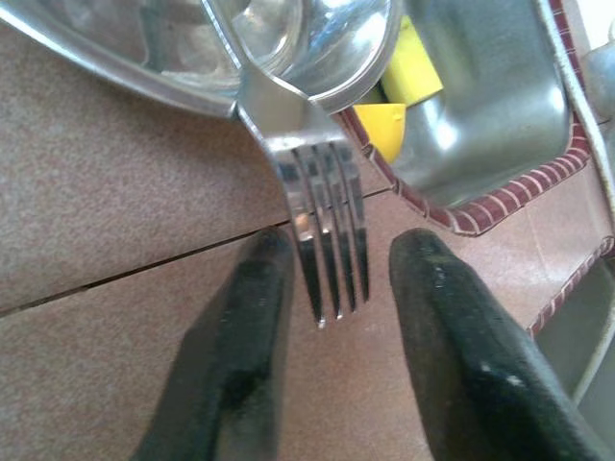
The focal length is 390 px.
Question: Give me the direct distance from pixel [109, 315] to the silver metal fork located at [323, 230].
Answer: 5 cm

Question: Give me the direct distance from pixel [44, 314] to pixel [298, 111].
Answer: 7 cm

Question: Give me the direct distance from pixel [145, 333] to pixel [298, 24].
Answer: 11 cm

Question: Give me the direct distance from pixel [67, 273] to pixel [366, 150].
Answer: 11 cm

Question: The silver metal fork located at [323, 230]: more than 6.7 cm from the lens or not?
Answer: Yes

Question: From this vantage point, how far off is pixel [298, 24]?
Answer: 13 cm

Question: i need the depth for pixel [145, 333]
Answer: 9 cm

